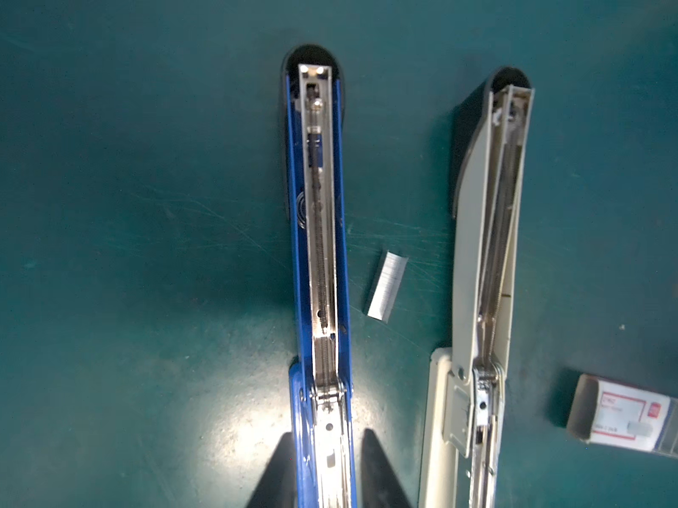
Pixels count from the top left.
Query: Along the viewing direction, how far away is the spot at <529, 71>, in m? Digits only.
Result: 0.182
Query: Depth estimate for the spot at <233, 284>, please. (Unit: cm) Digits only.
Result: 14.5
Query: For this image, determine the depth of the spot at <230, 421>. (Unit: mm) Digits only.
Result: 146
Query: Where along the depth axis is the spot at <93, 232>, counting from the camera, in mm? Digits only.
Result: 131
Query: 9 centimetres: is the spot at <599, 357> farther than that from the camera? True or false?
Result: true
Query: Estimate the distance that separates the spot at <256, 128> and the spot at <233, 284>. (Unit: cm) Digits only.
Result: 7.5
